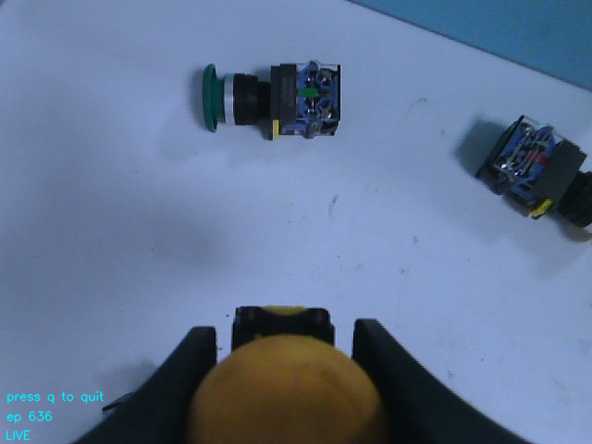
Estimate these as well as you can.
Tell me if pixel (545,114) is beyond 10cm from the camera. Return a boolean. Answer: True
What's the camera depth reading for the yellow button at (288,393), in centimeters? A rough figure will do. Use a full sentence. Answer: The distance between the lens and the yellow button at (288,393) is 7cm.
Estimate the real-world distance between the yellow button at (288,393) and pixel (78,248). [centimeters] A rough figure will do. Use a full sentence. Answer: The vector from the yellow button at (288,393) to pixel (78,248) has a length of 23cm.
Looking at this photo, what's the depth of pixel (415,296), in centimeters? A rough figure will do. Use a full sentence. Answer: Relative to the camera, pixel (415,296) sits at a depth of 26cm.
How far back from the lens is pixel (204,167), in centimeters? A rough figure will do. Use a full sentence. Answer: From the viewpoint of this photo, pixel (204,167) is 27cm away.
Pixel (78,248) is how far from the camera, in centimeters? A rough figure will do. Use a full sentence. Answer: Relative to the camera, pixel (78,248) sits at a depth of 27cm.
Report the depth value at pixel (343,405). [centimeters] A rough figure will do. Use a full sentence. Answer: In camera coordinates, pixel (343,405) has a depth of 8cm.
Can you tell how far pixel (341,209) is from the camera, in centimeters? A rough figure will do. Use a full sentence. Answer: Along the camera's viewing axis, pixel (341,209) is 27cm out.
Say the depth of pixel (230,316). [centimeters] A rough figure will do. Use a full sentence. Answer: The camera sees pixel (230,316) at a depth of 26cm.
